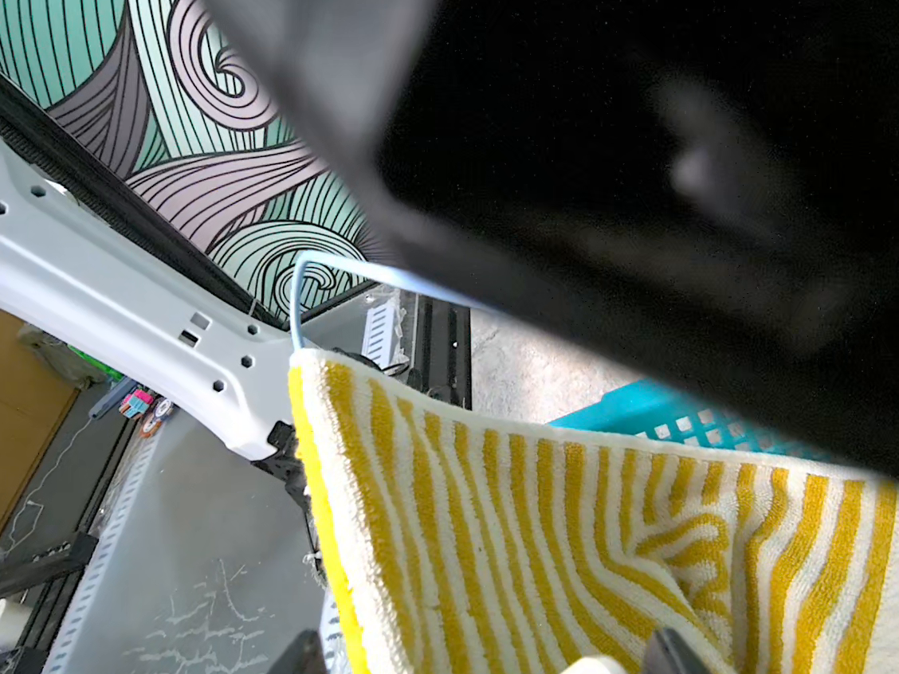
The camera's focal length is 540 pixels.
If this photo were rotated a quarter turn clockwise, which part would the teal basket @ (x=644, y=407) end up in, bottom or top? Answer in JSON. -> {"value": "bottom"}
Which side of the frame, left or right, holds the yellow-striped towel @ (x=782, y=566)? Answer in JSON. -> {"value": "right"}
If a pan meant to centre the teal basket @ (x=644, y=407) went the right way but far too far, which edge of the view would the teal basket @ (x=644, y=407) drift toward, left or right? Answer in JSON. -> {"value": "left"}
